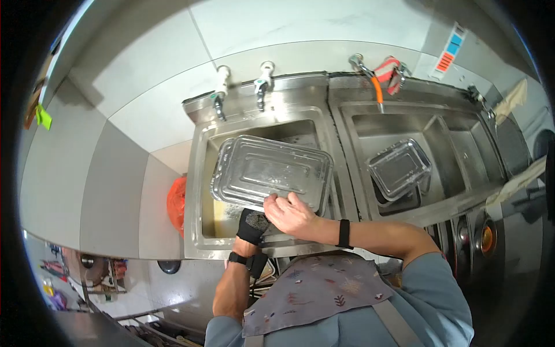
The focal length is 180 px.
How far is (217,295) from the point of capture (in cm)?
34.5

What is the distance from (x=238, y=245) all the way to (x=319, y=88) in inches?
25.17

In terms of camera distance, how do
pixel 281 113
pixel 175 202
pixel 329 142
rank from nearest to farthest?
pixel 329 142 < pixel 281 113 < pixel 175 202

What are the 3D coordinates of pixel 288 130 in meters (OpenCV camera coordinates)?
(-0.001, -0.201, 0.708)

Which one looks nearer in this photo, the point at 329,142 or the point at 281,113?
the point at 329,142

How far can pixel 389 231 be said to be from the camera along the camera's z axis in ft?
1.026

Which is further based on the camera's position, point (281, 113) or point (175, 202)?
point (175, 202)

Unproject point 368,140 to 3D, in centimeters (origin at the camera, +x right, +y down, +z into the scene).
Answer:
(38.9, -19.2, 79.8)

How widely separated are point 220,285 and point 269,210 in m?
0.238

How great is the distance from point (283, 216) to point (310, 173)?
0.443 feet

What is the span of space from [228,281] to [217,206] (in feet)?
1.232

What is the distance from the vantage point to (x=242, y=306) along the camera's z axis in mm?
351

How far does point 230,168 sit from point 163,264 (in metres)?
1.866

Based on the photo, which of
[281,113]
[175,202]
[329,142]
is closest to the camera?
[329,142]

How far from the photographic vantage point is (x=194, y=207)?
0.575 metres

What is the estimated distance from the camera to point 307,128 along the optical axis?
688 mm

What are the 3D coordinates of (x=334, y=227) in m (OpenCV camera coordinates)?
(0.100, 0.107, 0.380)

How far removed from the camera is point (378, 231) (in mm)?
326

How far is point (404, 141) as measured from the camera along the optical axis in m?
0.676

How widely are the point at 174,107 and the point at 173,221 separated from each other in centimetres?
67.8

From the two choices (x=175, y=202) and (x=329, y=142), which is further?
(x=175, y=202)

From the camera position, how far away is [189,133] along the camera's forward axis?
28.18 inches

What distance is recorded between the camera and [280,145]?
1.603ft
